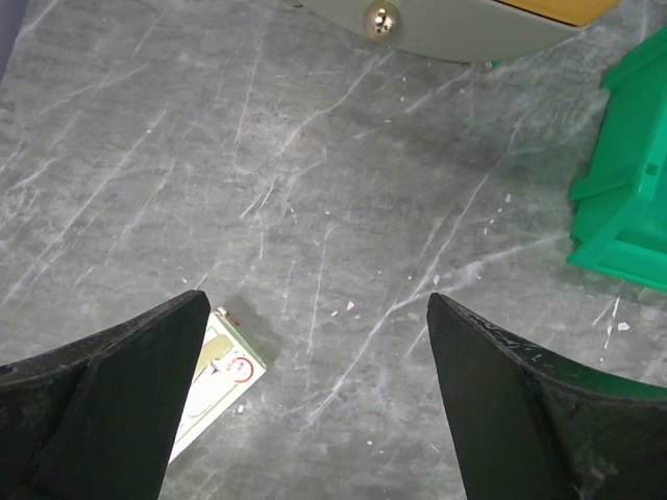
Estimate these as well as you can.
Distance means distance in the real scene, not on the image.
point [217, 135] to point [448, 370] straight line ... 25.5 centimetres.
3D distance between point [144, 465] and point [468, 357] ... 9.1 centimetres.
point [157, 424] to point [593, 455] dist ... 10.0 centimetres.
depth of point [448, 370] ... 13.4 centimetres.
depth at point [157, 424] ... 10.9 centimetres.
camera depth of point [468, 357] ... 11.8 centimetres.
